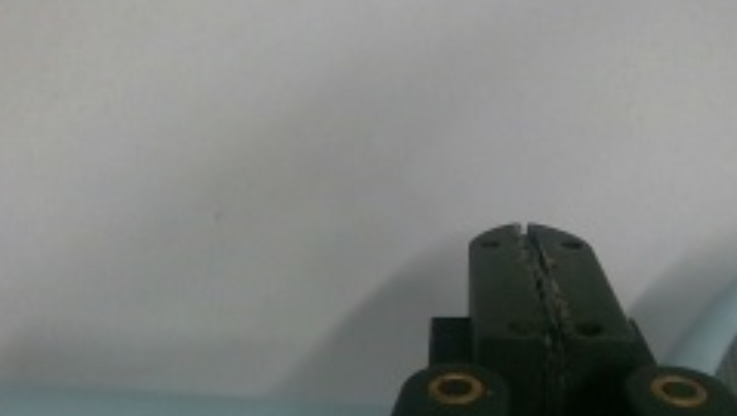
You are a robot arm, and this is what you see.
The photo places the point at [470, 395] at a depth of 3 inches.
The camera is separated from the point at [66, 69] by 6 inches.
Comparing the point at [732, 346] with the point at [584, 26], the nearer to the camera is the point at [732, 346].
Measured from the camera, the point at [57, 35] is 6 inches away.
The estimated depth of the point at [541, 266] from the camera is 4 inches.
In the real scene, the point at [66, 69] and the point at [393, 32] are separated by 3 inches, point to point.
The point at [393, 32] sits 6 inches from the camera.
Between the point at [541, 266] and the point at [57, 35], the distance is 5 inches.
